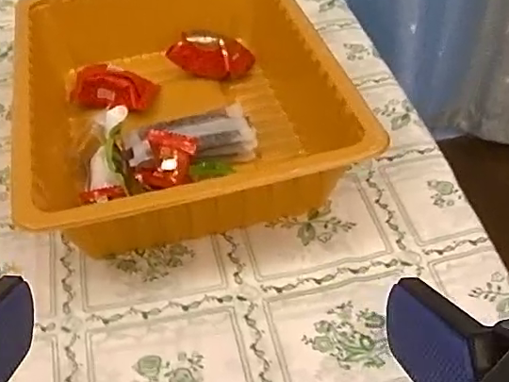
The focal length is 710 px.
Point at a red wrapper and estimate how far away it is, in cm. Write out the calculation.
Position in the image: (209, 57)
Opposite edges: (170, 48), (252, 65)
Span in the image = √((252 − 170)² + (65 − 48)²) = 84 px
Real span ≈ 6.6 cm
Depth = focal length × real span / span in the image = 710 × 6.6 / 84 = 55.8 cm
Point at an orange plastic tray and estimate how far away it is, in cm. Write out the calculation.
Position in the image: (314, 124)
Opposite edges: (14, 136), (343, 71)
Span in the image = √((343 − 14)² + (136 − 71)²) = 335 px
Real span ≈ 21.3 cm
Depth = focal length × real span / span in the image = 710 × 21.3 / 335 = 45.1 cm
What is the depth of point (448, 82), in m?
1.462
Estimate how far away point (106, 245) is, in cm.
41.4
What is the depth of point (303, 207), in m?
0.437
